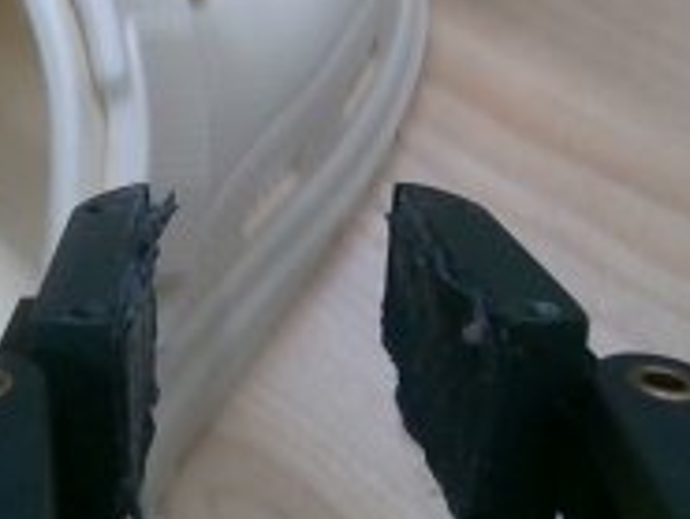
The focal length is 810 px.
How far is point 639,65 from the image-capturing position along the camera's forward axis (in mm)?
213

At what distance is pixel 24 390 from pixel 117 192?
34 mm

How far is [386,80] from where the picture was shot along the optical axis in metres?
0.195

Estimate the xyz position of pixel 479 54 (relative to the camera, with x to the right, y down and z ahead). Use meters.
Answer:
(0.034, -0.053, 0.214)

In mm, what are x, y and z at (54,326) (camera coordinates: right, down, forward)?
(-26, 6, 70)

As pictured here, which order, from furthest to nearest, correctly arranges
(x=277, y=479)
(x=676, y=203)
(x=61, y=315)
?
(x=676, y=203), (x=277, y=479), (x=61, y=315)

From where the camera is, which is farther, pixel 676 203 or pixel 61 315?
pixel 676 203

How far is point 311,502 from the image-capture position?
0.168 m

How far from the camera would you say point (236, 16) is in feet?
0.496

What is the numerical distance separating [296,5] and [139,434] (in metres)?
0.103

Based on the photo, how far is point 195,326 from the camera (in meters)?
0.163

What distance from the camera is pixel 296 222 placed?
0.589 ft

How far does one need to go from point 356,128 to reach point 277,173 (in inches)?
1.13

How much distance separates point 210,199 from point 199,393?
0.043m

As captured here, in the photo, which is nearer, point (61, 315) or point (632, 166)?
point (61, 315)

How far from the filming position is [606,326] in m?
0.184

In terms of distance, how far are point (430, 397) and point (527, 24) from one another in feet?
0.498

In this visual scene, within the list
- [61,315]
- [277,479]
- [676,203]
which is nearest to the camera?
[61,315]

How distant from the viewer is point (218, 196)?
6.03 inches

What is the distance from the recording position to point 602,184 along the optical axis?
19.9cm

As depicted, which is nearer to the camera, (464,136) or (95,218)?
(95,218)

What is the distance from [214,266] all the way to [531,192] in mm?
79

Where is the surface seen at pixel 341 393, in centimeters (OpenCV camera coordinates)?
(-0.1, 2.8, 17.6)
